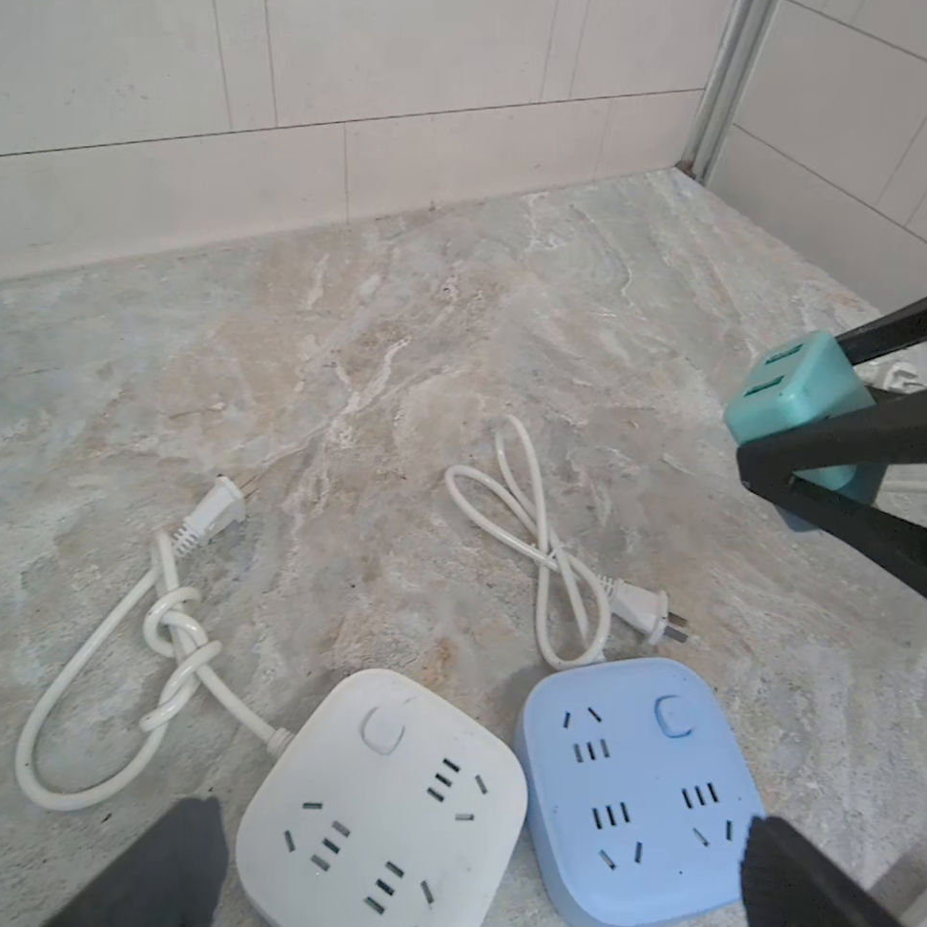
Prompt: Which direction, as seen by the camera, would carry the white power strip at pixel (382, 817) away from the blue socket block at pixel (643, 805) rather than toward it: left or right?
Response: left

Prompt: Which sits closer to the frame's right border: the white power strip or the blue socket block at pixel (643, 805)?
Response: the blue socket block

